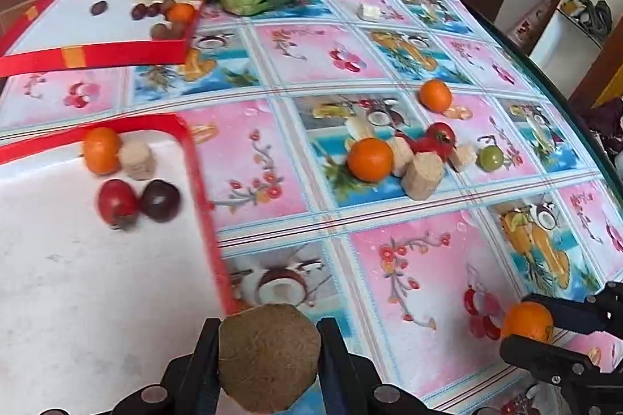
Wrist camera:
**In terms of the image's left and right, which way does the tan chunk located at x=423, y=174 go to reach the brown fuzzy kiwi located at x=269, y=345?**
left

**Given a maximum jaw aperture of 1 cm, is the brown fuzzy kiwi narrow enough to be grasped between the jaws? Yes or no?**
no

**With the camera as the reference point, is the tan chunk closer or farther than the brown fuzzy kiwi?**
farther

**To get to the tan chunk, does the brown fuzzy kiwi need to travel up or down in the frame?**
up

